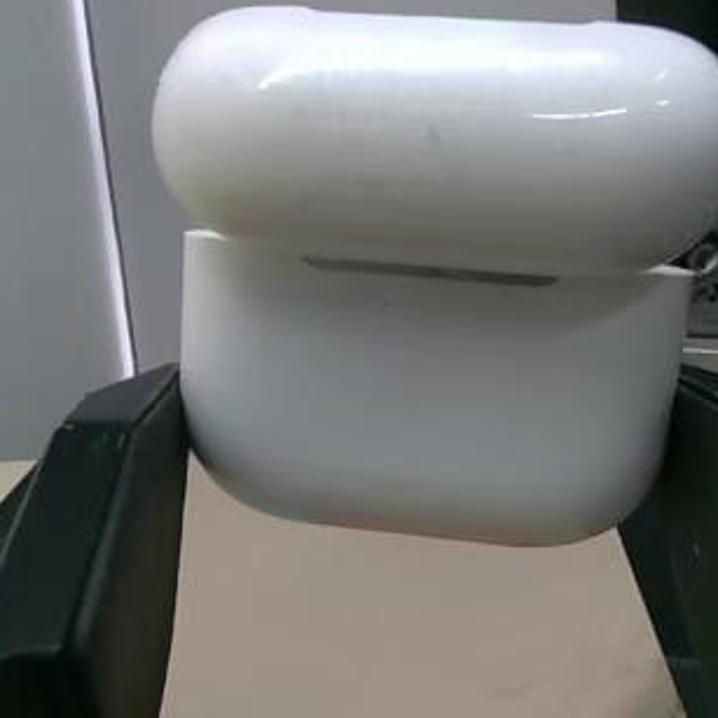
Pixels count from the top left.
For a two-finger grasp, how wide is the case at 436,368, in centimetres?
4.8 centimetres
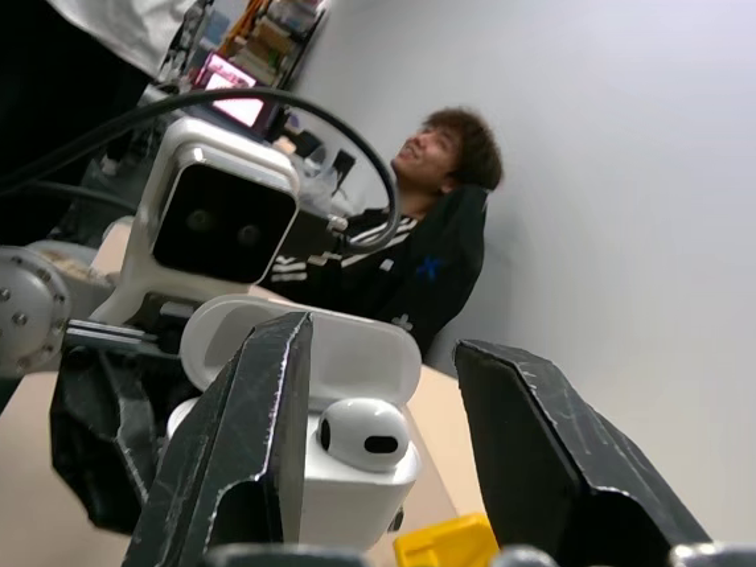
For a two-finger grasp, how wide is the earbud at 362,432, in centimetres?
1.8 centimetres
